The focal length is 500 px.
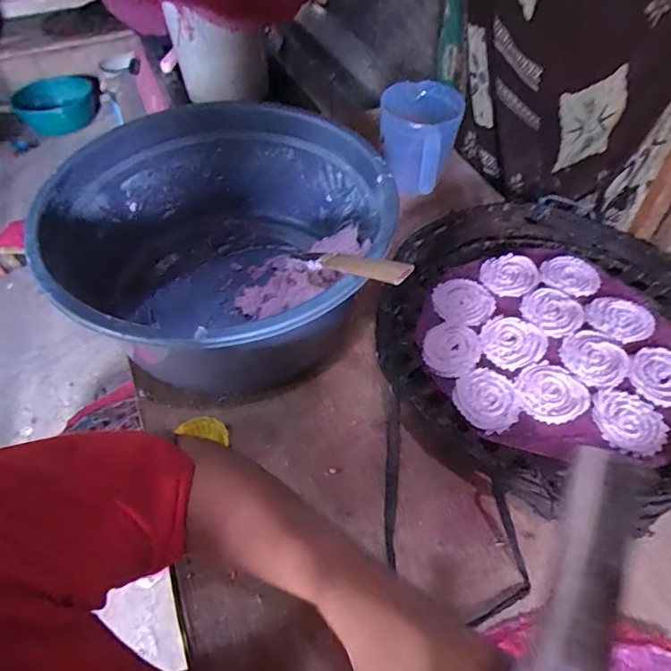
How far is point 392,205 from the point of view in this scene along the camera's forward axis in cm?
58.5

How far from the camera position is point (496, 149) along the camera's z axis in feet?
2.87

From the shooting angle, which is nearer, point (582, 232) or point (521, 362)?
point (521, 362)

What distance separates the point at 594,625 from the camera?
190 mm

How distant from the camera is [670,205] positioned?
2.227ft

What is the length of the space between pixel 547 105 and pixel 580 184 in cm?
13.0

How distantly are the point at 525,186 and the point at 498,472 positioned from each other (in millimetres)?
507

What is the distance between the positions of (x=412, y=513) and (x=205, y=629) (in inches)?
8.91

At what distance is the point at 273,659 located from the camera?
1.490 feet

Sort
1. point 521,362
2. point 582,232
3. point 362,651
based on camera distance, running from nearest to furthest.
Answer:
point 362,651 < point 521,362 < point 582,232

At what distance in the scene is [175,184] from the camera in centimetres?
73.5

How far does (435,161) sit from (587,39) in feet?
0.79

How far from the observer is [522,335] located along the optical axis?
61.3 centimetres

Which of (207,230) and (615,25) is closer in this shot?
(615,25)

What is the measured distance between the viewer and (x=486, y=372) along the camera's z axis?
58.3cm

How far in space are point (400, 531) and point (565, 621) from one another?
0.34 meters

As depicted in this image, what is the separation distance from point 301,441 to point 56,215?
0.41 metres

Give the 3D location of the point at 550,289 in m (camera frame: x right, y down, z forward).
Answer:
(0.288, -0.062, 0.671)

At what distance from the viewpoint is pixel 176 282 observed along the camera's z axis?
722 mm

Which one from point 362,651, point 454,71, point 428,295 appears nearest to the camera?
point 362,651

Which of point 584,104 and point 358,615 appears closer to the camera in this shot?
point 358,615

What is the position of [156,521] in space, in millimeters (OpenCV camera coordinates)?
(-106, 110, 296)

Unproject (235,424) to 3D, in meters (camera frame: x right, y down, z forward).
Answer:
(-0.118, 0.105, 0.592)
